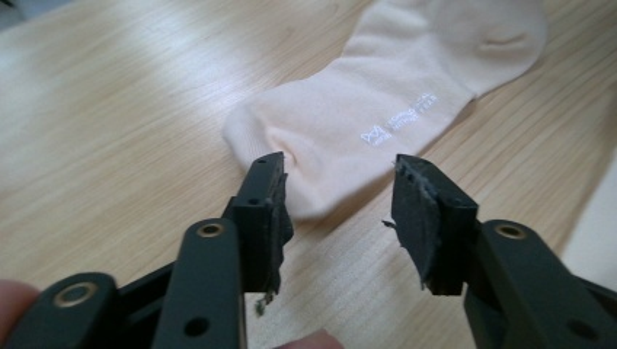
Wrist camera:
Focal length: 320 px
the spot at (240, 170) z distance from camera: 15.3 cm
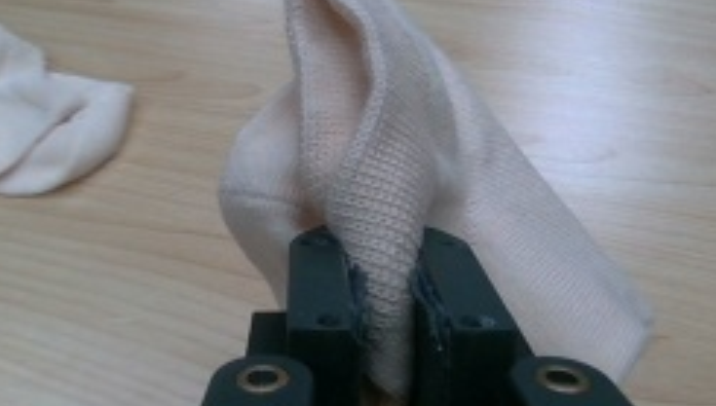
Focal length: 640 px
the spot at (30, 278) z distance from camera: 22.7 cm
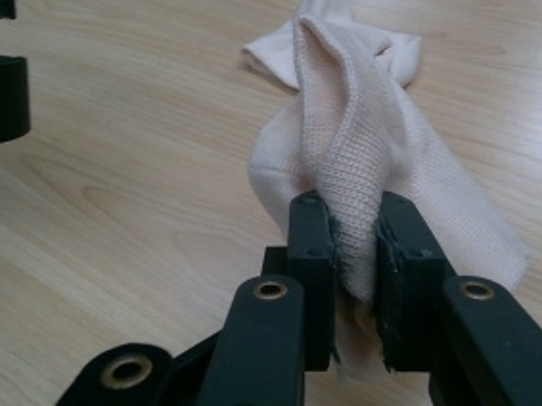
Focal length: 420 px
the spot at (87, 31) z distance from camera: 32.1 cm
